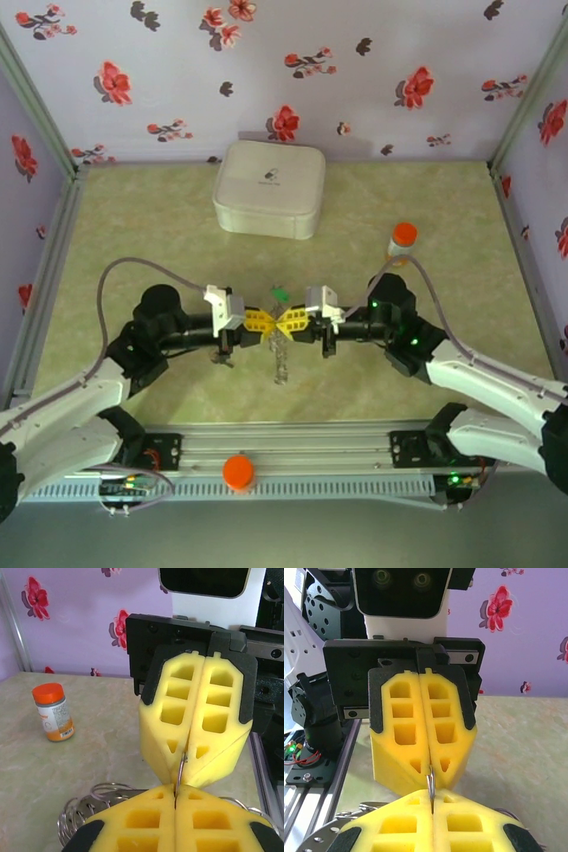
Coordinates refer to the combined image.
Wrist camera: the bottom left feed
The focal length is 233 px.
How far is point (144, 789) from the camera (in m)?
0.368
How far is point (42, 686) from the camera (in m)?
0.435
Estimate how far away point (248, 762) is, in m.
0.422
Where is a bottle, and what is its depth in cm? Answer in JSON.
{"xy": [53, 712], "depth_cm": 42.9}
